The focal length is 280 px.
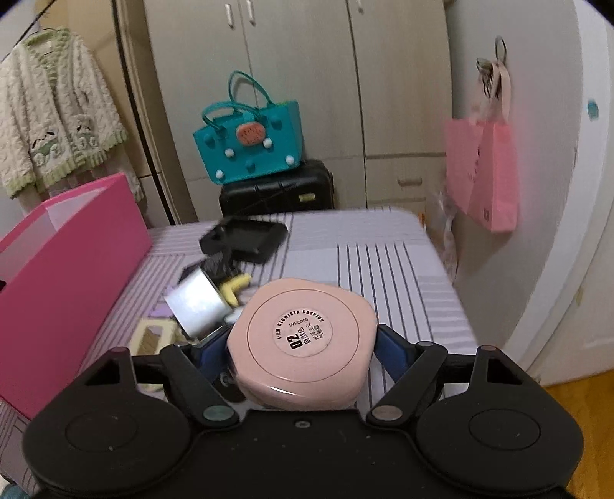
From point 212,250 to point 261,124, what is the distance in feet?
1.951

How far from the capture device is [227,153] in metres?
0.819

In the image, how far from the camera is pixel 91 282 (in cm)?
22.9

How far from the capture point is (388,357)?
117mm

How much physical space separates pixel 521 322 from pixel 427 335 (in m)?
0.586

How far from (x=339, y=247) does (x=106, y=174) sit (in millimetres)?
1257

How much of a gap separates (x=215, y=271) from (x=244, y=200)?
2.130ft

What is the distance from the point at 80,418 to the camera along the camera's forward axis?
0.043m

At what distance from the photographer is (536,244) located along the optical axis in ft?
1.594

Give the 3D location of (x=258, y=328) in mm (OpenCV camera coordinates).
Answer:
(-20, 28, 124)

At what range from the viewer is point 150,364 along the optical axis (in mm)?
81

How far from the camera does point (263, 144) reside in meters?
0.808

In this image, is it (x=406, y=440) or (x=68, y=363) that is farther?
(x=68, y=363)

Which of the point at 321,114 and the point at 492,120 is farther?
the point at 321,114

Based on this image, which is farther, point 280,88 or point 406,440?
point 280,88

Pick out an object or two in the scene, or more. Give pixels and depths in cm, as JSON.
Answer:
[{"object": "black tray", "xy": [246, 239], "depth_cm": 32.1}, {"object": "bed", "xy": [384, 253], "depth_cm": 28.9}, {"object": "pink compact", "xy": [302, 341], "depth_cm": 11.9}]

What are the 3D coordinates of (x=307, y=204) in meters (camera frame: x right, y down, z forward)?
(0.013, -0.194, 0.882)
